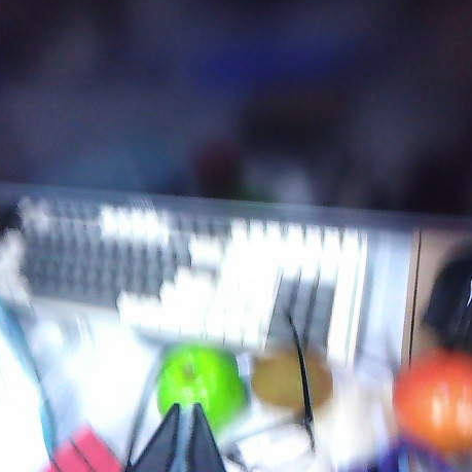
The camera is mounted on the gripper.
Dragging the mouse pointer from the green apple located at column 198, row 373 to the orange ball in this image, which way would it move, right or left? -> Right.
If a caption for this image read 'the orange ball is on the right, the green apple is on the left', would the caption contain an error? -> No.
